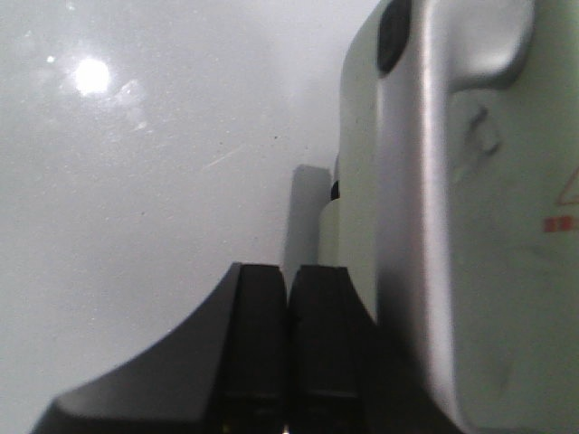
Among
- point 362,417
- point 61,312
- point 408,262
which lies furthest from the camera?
point 61,312

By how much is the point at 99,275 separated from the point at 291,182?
0.15 meters

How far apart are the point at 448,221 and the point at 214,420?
0.227ft

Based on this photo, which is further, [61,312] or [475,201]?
[61,312]

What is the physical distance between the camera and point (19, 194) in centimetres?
26.8

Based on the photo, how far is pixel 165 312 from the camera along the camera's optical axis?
0.29 metres

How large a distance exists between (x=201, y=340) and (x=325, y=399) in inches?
0.95

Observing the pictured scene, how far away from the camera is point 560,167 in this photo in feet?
0.39

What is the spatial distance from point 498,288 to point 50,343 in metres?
0.25

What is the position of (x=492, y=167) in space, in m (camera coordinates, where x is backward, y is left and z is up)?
(-0.127, -0.058, 0.008)

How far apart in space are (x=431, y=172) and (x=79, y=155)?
246 millimetres

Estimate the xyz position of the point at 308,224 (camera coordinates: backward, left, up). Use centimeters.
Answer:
(-34.3, -1.4, -2.2)

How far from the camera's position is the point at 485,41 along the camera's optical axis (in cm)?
12.5

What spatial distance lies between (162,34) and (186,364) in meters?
0.30

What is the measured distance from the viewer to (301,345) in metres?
0.08

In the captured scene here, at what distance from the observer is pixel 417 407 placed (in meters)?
0.07

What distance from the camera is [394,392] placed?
0.235ft

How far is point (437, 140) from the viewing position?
0.367ft

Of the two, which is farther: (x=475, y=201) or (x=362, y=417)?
(x=475, y=201)

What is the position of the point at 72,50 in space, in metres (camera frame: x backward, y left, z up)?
(-0.299, 0.145, 0.098)

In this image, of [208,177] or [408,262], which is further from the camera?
[208,177]

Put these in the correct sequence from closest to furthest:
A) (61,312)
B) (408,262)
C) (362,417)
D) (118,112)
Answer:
(362,417) < (408,262) < (61,312) < (118,112)

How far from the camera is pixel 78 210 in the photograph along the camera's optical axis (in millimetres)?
279
